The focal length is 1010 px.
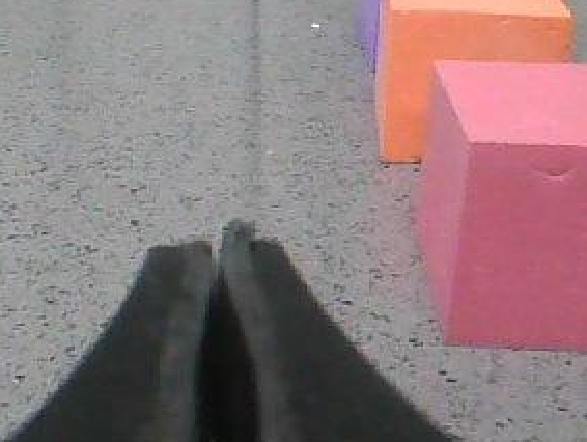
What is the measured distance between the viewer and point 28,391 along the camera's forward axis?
0.264 metres

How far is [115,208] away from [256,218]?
1.92 inches

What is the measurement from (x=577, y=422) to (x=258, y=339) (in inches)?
7.34

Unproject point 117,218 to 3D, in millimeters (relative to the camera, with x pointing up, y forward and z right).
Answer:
(0, 343, -59)

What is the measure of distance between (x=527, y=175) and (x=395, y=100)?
0.388ft

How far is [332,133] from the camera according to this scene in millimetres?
412

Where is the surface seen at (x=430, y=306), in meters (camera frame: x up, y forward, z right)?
(-0.024, 0.300, 0.039)

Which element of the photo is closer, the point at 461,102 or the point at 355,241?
the point at 461,102

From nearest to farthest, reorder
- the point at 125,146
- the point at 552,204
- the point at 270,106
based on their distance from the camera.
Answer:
the point at 552,204, the point at 125,146, the point at 270,106

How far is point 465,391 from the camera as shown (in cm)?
27.0

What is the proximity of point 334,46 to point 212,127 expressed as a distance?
118mm

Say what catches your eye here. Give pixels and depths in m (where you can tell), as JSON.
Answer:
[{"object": "orange block", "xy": [467, 50]}, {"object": "pink-red block", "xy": [565, 206], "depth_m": 0.268}]

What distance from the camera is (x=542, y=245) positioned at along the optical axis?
27.3cm

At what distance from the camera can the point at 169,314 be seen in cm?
10.1

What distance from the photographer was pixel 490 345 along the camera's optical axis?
28.6cm

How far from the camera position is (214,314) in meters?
0.111

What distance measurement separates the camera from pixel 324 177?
0.378m

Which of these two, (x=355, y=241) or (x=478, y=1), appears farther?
(x=478, y=1)
